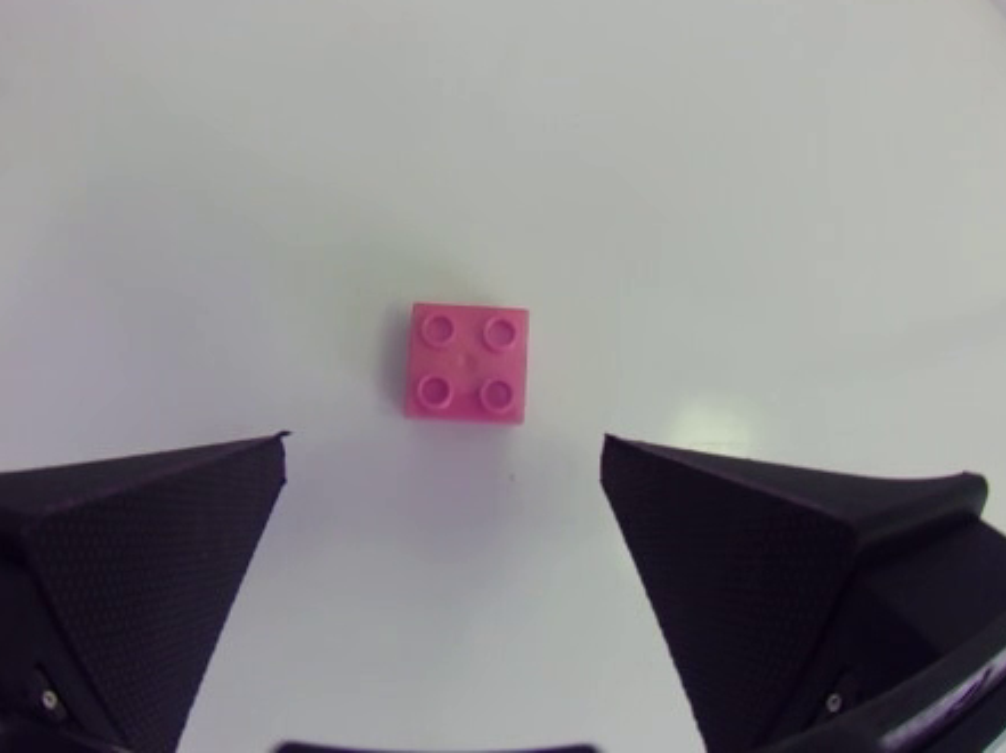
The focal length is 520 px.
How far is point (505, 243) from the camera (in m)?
0.17
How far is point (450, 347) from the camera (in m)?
0.14
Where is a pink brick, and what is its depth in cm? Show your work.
Pixel: (471, 361)
Edges: (406, 359), (526, 367)
Size in the image = √((526 - 406)² + (367 - 359)²) = 120 px
Real size ≈ 3.2 cm
Distance from the camera = focal length · real size / size in the image = 520 · 3.2 / 120 = 13.9 cm
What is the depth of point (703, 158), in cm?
17.1
